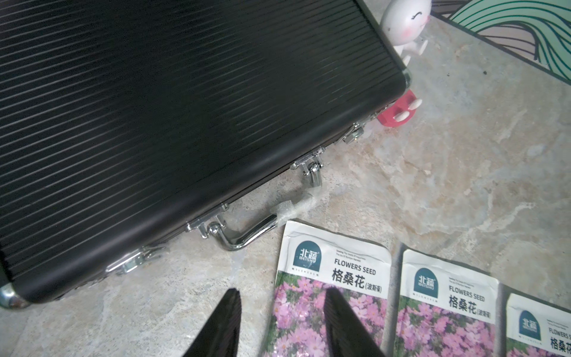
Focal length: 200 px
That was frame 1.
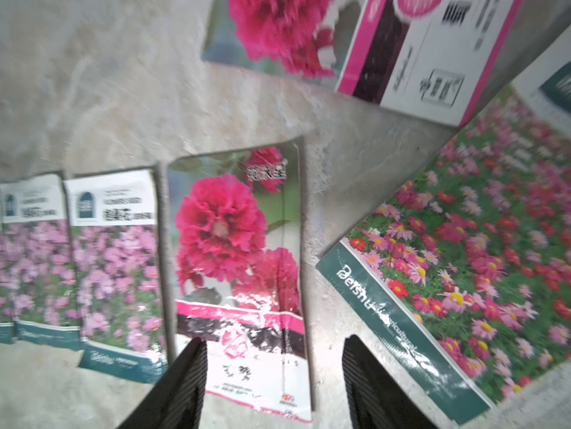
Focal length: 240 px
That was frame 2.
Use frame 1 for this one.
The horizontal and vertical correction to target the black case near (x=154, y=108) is 85 mm to the left and 68 mm up.
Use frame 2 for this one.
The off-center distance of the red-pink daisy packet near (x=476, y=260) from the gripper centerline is 111 mm to the right.
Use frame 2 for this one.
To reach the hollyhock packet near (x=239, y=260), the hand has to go left.
